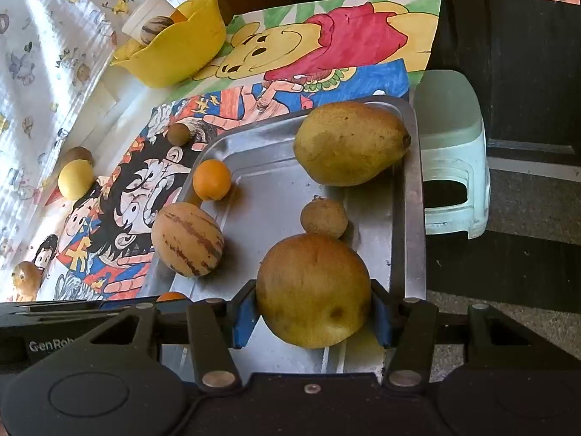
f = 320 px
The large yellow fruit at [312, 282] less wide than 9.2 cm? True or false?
True.

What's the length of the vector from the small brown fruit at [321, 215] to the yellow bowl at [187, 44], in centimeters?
36.4 cm.

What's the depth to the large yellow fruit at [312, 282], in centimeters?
10.7 cm.

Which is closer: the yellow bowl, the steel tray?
The steel tray.

